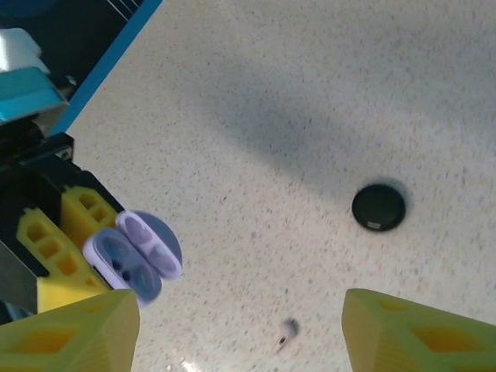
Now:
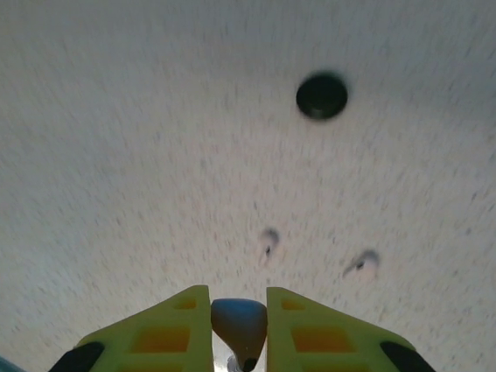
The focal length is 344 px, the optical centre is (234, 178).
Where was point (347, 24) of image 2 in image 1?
[427, 142]
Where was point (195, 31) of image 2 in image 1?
[283, 115]
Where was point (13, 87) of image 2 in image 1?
[134, 126]
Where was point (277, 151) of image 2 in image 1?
[322, 247]
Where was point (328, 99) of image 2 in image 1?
[383, 212]
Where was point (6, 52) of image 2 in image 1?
[138, 97]
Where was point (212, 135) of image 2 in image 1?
[269, 212]
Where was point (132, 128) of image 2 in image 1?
[207, 185]
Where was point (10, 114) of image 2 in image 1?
[124, 146]
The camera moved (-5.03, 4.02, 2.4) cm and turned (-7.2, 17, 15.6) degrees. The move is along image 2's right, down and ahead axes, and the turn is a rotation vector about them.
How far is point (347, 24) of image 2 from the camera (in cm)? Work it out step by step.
Match in image 1: (427, 142)
Lens distortion: small
Without the rotation = (427, 142) rotated by (7.2, -17, -15.6) degrees = (293, 70)
Shift in x = 293 − 347 = -54 px
Pixels from centre = 293 − 234 = 59 px
Depth = (focal length × move right − pixels from centre × move ahead) ÷ shift = (344 × (-5.03) − 59 × 2.4) ÷ (-54) = (-1730.32 − 141.6) ÷ (-54) = -1871.92 ÷ (-54) = 34.7 cm
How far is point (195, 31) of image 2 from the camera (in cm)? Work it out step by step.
Match in image 1: (283, 115)
Lens distortion: small
Without the rotation = (283, 115) rotated by (7.2, -17, -15.6) degrees = (155, 71)
Shift in x = 155 − 195 = -40 px
Pixels from centre = 155 − 234 = -79 px
Depth = (focal length × move right − pixels from centre × move ahead) ÷ shift = (344 × (-5.03) − (-79) × 2.4) ÷ (-40) = (-1730.32 − (-189.6)) ÷ (-40) = -1540.72 ÷ (-40) = 38.5 cm
